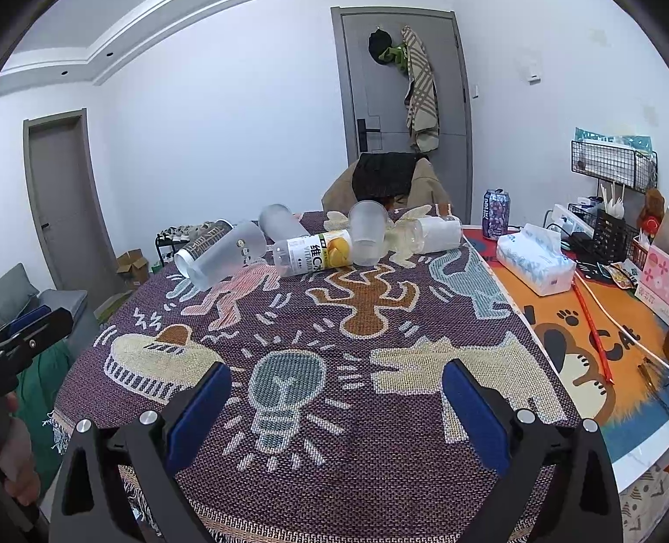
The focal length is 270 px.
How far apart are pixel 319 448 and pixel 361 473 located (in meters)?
0.041

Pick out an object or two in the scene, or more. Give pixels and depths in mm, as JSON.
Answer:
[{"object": "frosted cup", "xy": [227, 261], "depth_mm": 465}, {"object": "drink can", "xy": [495, 214], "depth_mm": 502}, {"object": "chair", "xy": [388, 179], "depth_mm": 1040}, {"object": "vitamin bottle", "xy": [314, 253], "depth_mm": 426}, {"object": "white-labelled jar", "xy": [436, 235], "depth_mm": 460}, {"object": "dark printed cup", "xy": [201, 247], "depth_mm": 492}]

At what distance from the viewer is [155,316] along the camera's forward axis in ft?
1.233

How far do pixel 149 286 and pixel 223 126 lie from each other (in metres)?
1.717

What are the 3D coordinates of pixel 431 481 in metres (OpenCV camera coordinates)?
(0.072, 0.152, 0.140)

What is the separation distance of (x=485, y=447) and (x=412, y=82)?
1.846m

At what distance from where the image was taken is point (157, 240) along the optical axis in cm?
189.0

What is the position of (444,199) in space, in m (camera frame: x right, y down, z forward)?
(0.409, -0.274, 0.911)

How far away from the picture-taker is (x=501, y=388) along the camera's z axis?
0.647 ft

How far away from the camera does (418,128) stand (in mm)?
1447

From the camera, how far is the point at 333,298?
1.234 feet

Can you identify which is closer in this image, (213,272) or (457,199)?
(213,272)

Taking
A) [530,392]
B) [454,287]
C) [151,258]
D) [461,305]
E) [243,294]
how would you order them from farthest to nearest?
[151,258], [243,294], [454,287], [461,305], [530,392]

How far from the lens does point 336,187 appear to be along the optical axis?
1.189m

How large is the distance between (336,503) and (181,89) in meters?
2.473

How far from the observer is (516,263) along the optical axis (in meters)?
0.378

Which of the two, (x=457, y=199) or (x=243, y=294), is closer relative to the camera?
(x=243, y=294)

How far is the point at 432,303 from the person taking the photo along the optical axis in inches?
13.51
